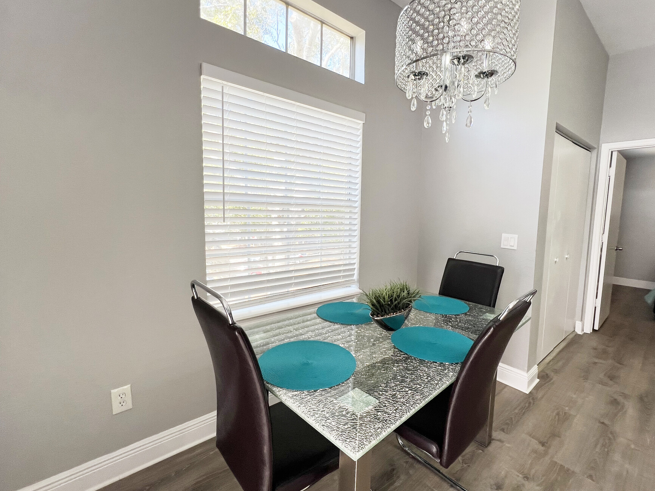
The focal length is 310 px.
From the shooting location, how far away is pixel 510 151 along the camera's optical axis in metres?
2.22

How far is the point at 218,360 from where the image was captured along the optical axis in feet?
3.38

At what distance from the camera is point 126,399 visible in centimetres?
150

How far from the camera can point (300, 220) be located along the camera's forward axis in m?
2.05

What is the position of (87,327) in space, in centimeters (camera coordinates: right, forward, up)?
(-102, 138, -35)

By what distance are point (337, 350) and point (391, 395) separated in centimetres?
32

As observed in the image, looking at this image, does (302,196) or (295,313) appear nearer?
(295,313)

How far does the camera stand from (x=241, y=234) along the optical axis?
1.78 m

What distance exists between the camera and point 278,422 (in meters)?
1.22

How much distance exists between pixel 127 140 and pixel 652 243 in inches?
287

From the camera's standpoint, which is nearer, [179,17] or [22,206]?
[22,206]

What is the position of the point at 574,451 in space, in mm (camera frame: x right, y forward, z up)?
(1362, 1683, -1134)

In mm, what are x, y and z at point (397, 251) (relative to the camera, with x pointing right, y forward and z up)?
(617, 2701, -55)

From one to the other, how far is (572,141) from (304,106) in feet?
7.75

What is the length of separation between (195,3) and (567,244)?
3.26 metres

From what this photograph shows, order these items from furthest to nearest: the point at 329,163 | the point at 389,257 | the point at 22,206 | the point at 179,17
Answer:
the point at 389,257 > the point at 329,163 > the point at 179,17 > the point at 22,206

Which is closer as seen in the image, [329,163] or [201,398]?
[201,398]

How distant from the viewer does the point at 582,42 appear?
2.36 metres

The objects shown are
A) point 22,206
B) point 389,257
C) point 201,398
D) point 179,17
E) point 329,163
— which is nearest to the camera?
point 22,206

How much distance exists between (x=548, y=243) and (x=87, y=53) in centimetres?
302

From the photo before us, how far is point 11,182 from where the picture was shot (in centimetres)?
119

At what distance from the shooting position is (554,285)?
8.41 ft

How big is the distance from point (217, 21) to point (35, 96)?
3.18ft
